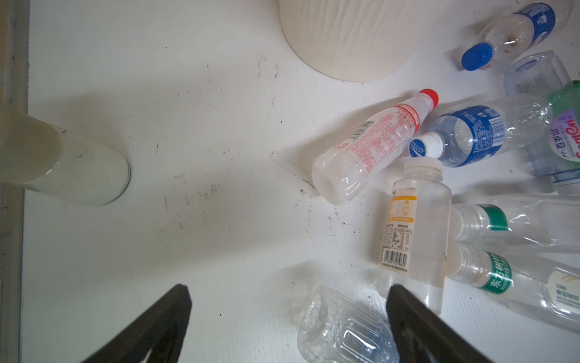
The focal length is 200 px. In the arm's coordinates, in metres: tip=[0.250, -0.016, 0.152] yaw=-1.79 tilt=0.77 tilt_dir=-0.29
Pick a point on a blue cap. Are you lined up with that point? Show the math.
Blue cap: at (478, 56)
Going straight down, the gripper lands at: (278, 269)
Error right in the image ≈ 0.277 m
Error up in the image ≈ 0.259 m
Image right, in the arm's axes = (cos(yaw), sin(yaw)) = (cos(-1.79), sin(-1.79)) = (-0.217, -0.976)
Image up, in the arm's axes = (-sin(yaw), cos(yaw)) = (0.976, -0.217)
Move = error right × image right + error up × image up = 0.277 × (-0.217, -0.976) + 0.259 × (0.976, -0.217) = (0.193, -0.327) m
New position = tip + move = (0.250, -0.016) + (0.193, -0.327) = (0.443, -0.343) m
Distance to move = √(0.193² + (-0.327)²) = 0.380 m
Lined up (within 0.02 m)? 0.380 ≥ 0.02, so no
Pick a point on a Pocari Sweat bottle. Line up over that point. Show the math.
Pocari Sweat bottle: at (484, 130)
Going straight down, the gripper lands at: (278, 269)
Error right in the image ≈ 0.223 m
Error up in the image ≈ 0.134 m
Image right, in the arm's axes = (cos(yaw), sin(yaw)) = (cos(-1.79), sin(-1.79)) = (-0.217, -0.976)
Image up, in the arm's axes = (-sin(yaw), cos(yaw)) = (0.976, -0.217)
Move = error right × image right + error up × image up = 0.223 × (-0.217, -0.976) + 0.134 × (0.976, -0.217) = (0.082, -0.247) m
New position = tip + move = (0.250, -0.016) + (0.082, -0.247) = (0.332, -0.263) m
Distance to move = √(0.082² + (-0.247)²) = 0.260 m
Lined up to begin with (within 0.02 m)? 0.260 ≥ 0.02, so no
